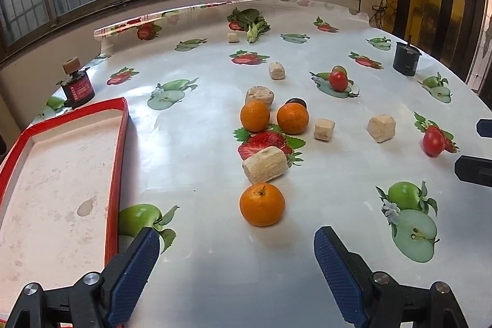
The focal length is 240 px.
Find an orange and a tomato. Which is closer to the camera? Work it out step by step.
Orange: pixel (261, 201), depth: about 17.5 cm
Tomato: pixel (434, 142), depth: about 21.4 cm
Depths: 17.5 < 21.4
Closer to the camera: orange
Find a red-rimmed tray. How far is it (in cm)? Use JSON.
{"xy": [42, 232], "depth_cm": 18.3}
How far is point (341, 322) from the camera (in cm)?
13.0
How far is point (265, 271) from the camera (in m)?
0.164
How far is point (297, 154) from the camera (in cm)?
24.4
